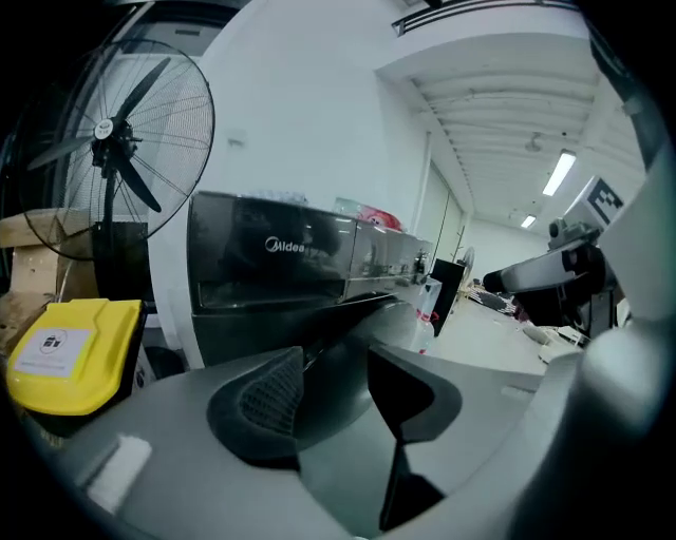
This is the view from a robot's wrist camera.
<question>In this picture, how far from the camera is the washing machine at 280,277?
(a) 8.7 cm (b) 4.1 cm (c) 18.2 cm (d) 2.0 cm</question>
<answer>c</answer>
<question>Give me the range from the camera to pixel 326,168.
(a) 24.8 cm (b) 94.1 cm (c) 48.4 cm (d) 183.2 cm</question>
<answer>b</answer>
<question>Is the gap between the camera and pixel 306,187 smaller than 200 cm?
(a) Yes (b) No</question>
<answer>a</answer>
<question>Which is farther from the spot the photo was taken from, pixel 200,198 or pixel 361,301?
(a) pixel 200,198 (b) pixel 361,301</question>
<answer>b</answer>
